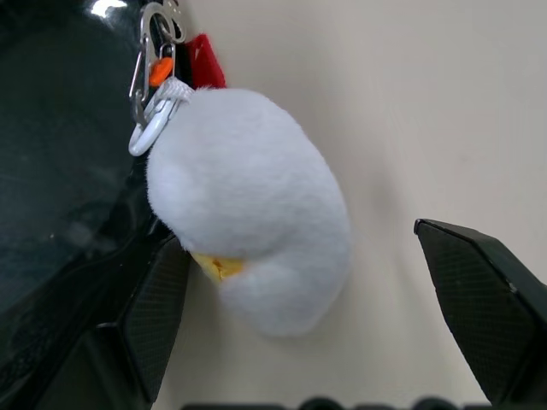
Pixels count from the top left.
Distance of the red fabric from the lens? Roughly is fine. 4 inches
